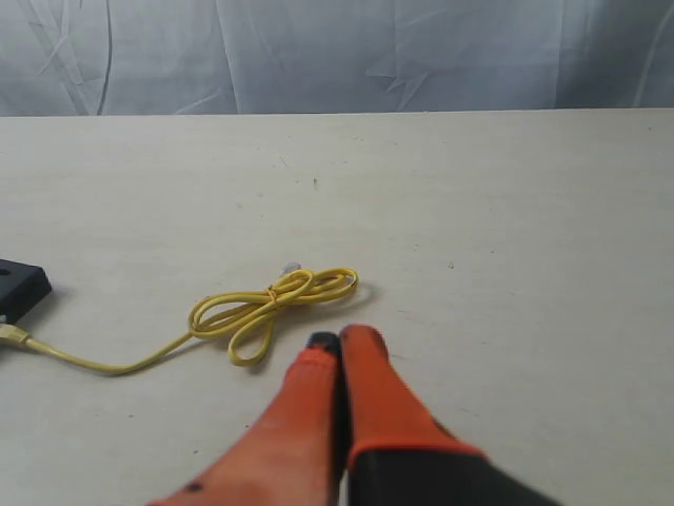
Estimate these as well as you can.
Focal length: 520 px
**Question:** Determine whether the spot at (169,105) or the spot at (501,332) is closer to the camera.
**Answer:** the spot at (501,332)

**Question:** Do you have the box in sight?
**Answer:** yep

